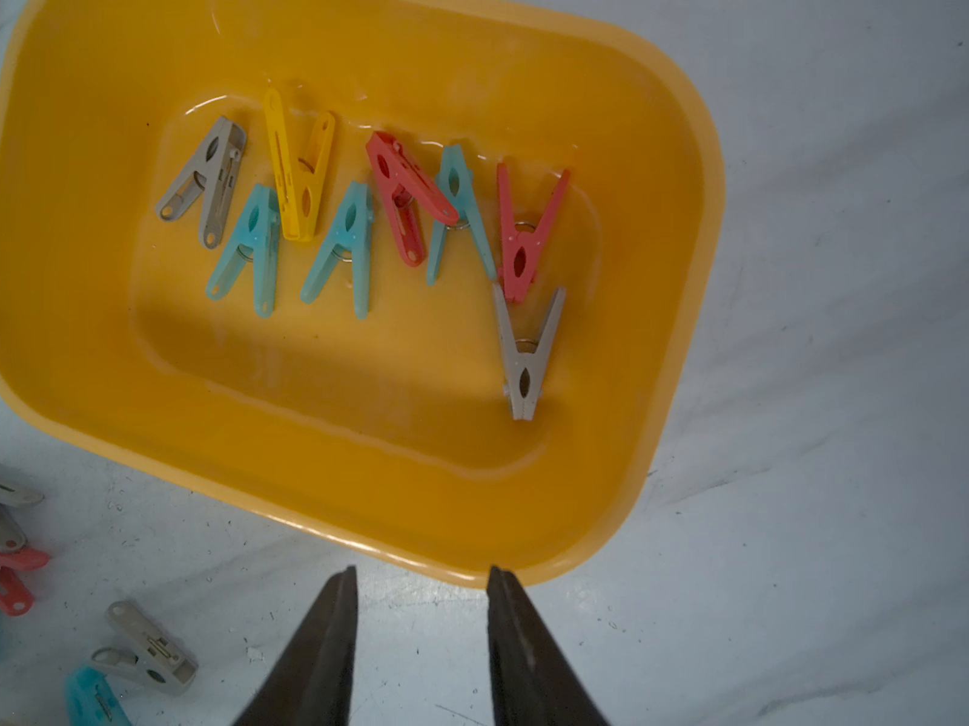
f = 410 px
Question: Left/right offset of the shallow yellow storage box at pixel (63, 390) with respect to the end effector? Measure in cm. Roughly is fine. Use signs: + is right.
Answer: -16

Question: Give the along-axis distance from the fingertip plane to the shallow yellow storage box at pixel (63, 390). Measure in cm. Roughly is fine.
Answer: 9

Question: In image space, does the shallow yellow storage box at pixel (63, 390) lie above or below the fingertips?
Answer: above

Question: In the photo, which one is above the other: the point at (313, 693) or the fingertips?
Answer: the fingertips

